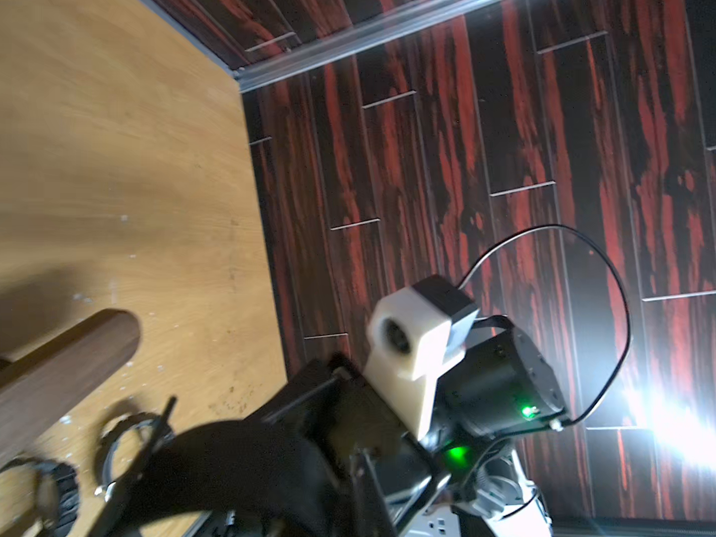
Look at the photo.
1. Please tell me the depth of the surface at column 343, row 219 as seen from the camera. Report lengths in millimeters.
753 millimeters.
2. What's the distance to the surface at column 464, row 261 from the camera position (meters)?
0.711 meters.
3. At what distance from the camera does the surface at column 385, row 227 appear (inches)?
29.0 inches.
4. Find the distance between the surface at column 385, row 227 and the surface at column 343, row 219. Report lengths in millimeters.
96 millimeters.
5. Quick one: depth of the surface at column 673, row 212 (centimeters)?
64.3 centimeters.
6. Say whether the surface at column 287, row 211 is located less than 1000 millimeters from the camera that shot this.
Yes.
